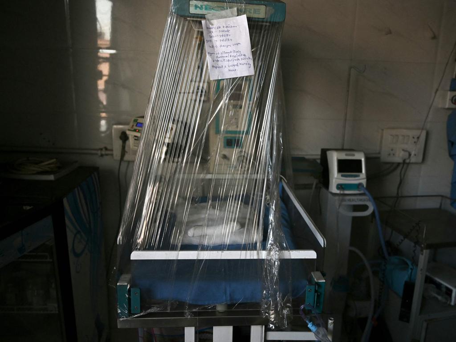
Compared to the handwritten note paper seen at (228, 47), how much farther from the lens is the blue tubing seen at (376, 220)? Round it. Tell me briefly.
Around 61 cm, I think.

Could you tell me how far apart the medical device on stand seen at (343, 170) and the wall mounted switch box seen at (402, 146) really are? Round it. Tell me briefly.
Around 51 cm, point to point.

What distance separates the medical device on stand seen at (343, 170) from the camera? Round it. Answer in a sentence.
The medical device on stand seen at (343, 170) sits about 192 cm away.

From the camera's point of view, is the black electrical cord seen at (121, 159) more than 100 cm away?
yes

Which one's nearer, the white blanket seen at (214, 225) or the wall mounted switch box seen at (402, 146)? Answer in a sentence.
The white blanket sits closer.

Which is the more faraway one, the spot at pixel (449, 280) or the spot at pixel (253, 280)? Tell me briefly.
Looks like the spot at pixel (449, 280).

